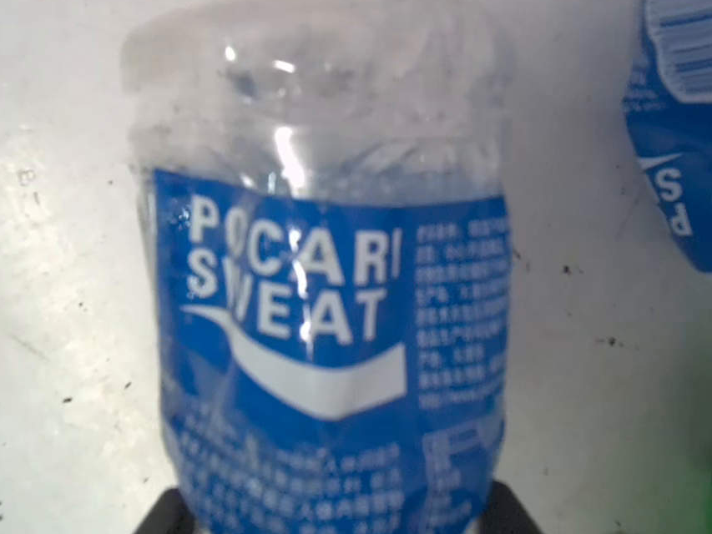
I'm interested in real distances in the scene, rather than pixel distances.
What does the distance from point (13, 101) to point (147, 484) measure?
87mm

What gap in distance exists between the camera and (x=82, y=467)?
5.21 inches

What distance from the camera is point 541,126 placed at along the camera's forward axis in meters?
0.136

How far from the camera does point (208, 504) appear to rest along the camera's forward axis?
7.3cm

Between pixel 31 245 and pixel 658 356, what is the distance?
0.508 feet

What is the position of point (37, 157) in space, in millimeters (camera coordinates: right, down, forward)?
(-70, -23, 118)

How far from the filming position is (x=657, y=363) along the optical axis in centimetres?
15.3

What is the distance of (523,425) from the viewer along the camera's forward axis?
0.493 feet

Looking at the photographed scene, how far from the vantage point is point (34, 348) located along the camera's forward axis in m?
0.125

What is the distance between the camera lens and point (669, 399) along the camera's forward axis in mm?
156

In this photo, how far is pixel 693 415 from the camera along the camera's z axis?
0.158m

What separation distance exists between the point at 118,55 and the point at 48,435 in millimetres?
82

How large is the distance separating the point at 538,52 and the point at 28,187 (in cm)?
12.0

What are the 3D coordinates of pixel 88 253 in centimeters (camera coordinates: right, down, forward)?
(-6.0, -0.3, 12.3)

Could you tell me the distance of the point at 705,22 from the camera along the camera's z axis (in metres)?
0.091

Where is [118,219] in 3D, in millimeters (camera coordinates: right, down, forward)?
(-53, -10, 123)
